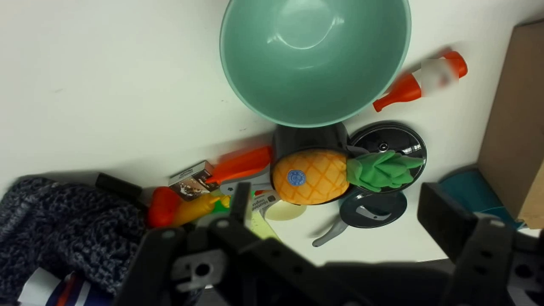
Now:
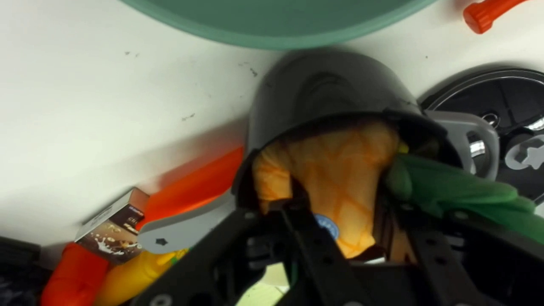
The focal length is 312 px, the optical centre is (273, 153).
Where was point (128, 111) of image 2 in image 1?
[215, 124]
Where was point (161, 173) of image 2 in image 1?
[221, 154]
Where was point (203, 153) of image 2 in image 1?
[245, 146]
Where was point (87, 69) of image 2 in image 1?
[202, 105]
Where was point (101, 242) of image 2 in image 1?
[182, 187]
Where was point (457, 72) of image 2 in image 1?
[371, 122]
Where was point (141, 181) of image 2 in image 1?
[209, 158]
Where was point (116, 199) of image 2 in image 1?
[193, 166]
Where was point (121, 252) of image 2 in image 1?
[191, 194]
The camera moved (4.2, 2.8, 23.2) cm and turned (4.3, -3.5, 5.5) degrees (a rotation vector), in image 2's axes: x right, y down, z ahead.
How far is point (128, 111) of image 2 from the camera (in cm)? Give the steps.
Same point in image 1: (215, 124)
Lens distortion: small
Corrected for the turn = (215, 124) rotated by (-4.3, 3.5, -5.5) degrees = (233, 152)
Parallax in x = 233 - 128 = 105 px
Pixels from centre = 233 - 273 = -40 px
Depth = (focal length * move right - pixels from centre * move ahead) / parallax = (312 * 4.2 - (-40) * 23.2) / 105 = (1310.4 - (-928)) / 105 = 2238.4 / 105 = 21.3 cm
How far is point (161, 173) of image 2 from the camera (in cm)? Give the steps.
Same point in image 1: (221, 154)
Lens distortion: small
Corrected for the turn = (221, 154) rotated by (-4.3, 3.5, -5.5) degrees = (242, 181)
Parallax in x = 242 - 161 = 81 px
Pixels from centre = 242 - 273 = -31 px
Depth = (focal length * move right - pixels from centre * move ahead) / parallax = (312 * 4.2 - (-31) * 23.2) / 81 = (1310.4 - (-719.2)) / 81 = 2029.6 / 81 = 25.1 cm
